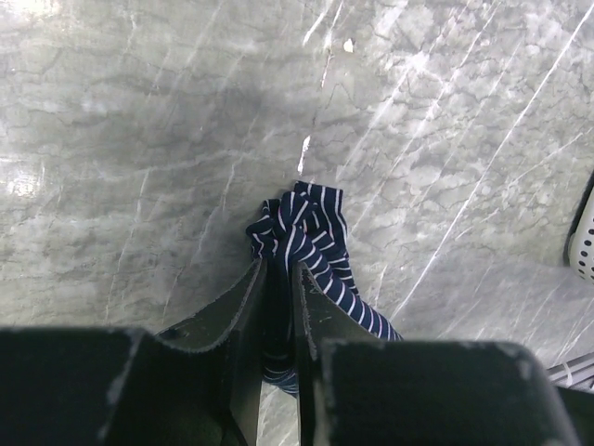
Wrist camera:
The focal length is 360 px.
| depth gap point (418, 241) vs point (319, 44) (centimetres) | 7.9 |
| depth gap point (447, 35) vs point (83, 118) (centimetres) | 6.6 |
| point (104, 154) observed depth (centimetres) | 12.5 |
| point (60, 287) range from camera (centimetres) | 13.3 |
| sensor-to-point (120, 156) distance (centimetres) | 12.8 |
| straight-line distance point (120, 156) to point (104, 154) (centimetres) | 0.5 |
